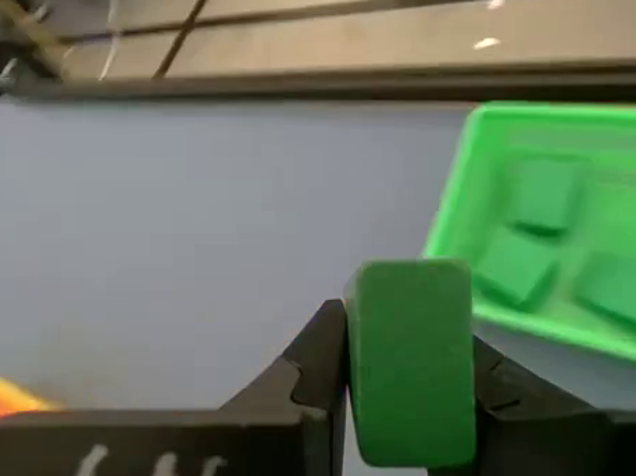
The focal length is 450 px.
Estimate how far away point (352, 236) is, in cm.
30.5
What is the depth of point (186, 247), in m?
0.360
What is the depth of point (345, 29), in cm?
169.5
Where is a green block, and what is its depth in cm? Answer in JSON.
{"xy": [408, 299], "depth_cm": 6.7}
